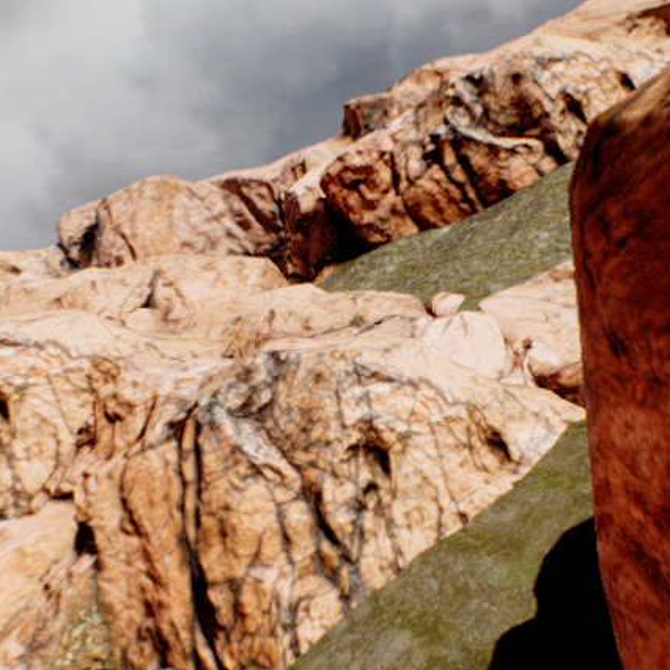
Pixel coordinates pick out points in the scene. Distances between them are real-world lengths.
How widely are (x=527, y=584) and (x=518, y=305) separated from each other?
56.2 feet

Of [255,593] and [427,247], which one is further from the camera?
[427,247]

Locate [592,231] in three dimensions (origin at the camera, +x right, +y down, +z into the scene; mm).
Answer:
(1122, -446, 2109)

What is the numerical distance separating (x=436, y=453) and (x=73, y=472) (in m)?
15.8

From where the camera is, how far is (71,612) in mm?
16701

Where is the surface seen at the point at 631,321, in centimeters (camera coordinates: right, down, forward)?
(121, -5, 195)

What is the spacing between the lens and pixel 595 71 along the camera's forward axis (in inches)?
1989

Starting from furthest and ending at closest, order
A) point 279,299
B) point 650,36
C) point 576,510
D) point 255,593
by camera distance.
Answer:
point 650,36 > point 279,299 > point 255,593 > point 576,510

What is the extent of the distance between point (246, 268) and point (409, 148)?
2118 cm

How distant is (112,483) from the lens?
59.2 ft

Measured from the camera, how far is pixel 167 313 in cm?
5113

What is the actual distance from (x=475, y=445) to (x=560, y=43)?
175ft

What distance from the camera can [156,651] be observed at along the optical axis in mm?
15951

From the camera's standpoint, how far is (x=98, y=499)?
59.3ft

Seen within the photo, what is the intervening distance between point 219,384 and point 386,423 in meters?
6.30

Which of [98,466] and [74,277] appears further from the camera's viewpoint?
[74,277]

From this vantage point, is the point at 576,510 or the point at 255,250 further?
the point at 255,250

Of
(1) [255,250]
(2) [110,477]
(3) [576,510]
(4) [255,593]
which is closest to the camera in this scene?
(3) [576,510]

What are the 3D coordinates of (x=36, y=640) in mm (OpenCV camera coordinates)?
(-9151, 9526, 16145)

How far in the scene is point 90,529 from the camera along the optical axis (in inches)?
706

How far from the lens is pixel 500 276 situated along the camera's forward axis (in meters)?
32.8

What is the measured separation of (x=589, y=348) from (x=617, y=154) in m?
0.89

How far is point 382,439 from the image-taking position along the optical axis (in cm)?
1546
